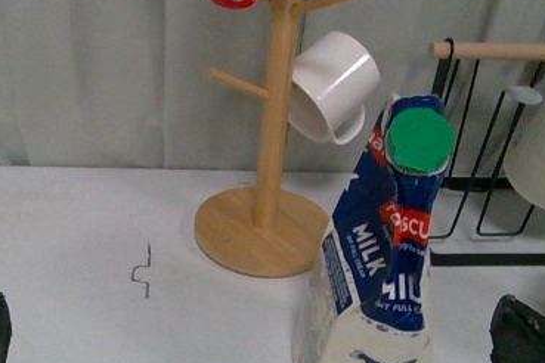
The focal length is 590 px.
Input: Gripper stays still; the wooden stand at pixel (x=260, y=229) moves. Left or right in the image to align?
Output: left
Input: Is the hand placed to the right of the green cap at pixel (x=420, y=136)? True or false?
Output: False.
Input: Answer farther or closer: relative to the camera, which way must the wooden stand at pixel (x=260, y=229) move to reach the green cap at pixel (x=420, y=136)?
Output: closer
